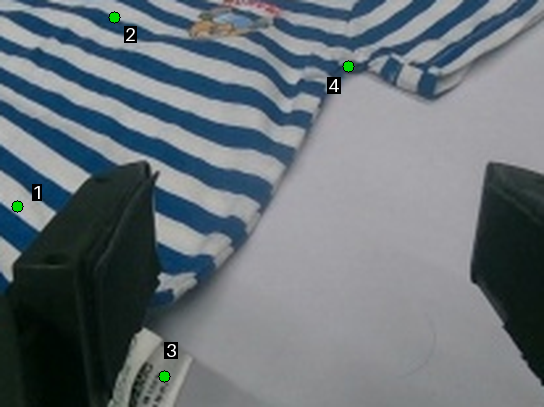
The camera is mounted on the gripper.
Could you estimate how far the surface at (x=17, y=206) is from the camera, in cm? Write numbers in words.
twenty centimetres
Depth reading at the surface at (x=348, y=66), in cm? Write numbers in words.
twenty-three centimetres
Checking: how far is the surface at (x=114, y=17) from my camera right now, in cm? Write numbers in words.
twenty-eight centimetres
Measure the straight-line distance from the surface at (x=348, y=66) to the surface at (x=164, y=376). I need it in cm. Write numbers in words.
fifteen centimetres
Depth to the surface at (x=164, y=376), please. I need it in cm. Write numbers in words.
thirteen centimetres
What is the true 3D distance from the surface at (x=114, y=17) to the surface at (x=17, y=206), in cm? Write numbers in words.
twelve centimetres
